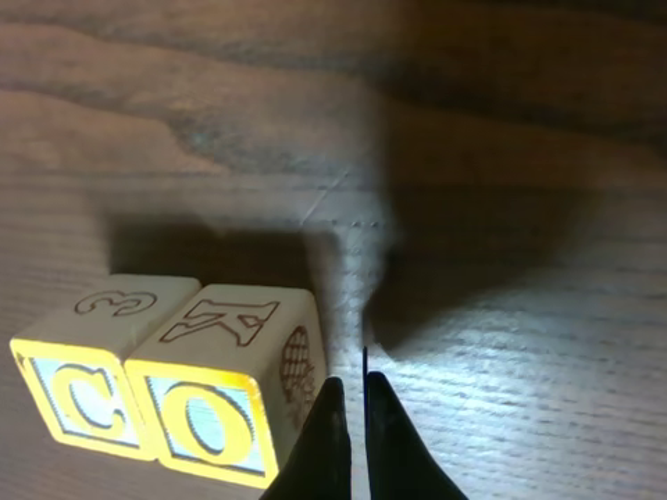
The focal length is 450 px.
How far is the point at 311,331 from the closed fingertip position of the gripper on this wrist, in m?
0.019

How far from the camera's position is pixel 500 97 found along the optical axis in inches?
2.99

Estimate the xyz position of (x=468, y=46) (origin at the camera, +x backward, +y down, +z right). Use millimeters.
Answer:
(-74, -34, 23)

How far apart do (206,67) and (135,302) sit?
55mm

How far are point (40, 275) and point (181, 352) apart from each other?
71 mm

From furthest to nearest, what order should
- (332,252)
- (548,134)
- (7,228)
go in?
(7,228), (332,252), (548,134)

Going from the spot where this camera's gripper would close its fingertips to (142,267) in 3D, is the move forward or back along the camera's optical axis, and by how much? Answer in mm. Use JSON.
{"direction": "forward", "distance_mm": 23}

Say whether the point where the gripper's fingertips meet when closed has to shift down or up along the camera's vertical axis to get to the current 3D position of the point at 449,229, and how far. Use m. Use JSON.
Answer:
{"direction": "up", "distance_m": 0.038}

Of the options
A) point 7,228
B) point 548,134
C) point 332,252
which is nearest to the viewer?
point 548,134

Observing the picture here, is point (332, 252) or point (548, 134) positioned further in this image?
point (332, 252)

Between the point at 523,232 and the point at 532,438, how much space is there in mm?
51

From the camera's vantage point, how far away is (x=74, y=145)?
4.25 inches

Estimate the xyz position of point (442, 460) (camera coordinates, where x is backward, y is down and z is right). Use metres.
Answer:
(-0.113, 0.053, 0.028)

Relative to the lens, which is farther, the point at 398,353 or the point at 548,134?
the point at 398,353

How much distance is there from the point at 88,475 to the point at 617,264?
0.621 feet

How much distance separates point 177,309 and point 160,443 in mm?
29

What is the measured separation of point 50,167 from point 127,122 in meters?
0.029

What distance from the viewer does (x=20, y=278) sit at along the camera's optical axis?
0.135 metres

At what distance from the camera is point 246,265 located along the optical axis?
107 millimetres

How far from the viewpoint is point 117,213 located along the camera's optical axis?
11.3 centimetres

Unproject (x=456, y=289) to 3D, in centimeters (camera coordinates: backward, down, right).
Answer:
(-9.3, 0.8, 2.6)

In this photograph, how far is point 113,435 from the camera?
0.101m

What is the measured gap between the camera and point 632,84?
69 mm

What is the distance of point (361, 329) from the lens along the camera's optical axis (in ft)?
0.343

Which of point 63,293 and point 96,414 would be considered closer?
point 96,414

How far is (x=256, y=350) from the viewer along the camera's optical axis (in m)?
0.087

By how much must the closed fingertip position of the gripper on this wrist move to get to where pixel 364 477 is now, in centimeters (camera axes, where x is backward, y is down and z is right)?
(-3.0, 2.9, 0.7)
